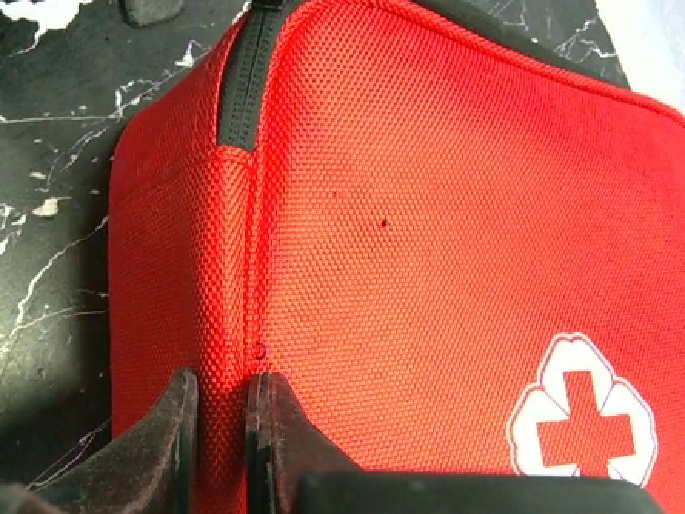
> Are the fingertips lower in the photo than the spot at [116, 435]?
No
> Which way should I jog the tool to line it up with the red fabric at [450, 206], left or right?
Right
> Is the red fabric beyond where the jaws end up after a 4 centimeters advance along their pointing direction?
Yes
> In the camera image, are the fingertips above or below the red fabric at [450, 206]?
Below
